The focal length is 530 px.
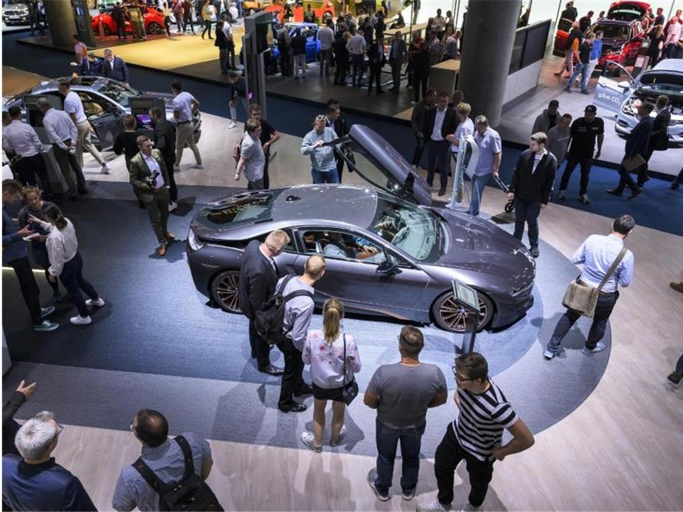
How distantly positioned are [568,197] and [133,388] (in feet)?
24.6

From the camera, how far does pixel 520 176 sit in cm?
680

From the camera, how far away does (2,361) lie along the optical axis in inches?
202

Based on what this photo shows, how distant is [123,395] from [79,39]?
1858cm

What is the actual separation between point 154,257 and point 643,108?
7.74m

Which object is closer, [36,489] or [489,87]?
[36,489]

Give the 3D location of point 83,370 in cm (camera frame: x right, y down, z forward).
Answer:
(-256, 114, 530)

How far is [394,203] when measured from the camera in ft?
20.3

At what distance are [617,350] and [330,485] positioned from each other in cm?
346

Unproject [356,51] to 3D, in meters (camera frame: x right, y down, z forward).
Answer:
(0.40, -5.57, 14.48)

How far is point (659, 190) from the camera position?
9.45m

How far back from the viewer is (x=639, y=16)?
16743 mm

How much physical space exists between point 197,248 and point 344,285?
1.67 m

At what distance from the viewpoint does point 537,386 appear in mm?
5227

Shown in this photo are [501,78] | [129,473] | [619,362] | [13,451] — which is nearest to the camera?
[129,473]

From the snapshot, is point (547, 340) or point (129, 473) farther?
point (547, 340)

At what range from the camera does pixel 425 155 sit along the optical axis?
34.9 feet

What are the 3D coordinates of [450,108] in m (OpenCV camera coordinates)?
(1.71, -2.33, 8.38)

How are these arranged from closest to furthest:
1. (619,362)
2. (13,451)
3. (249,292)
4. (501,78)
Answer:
1. (13,451)
2. (249,292)
3. (619,362)
4. (501,78)

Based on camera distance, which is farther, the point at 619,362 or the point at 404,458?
the point at 619,362

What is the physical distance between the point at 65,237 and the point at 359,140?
3642 mm

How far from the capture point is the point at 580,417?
16.1 feet

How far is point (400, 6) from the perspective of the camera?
23.0m
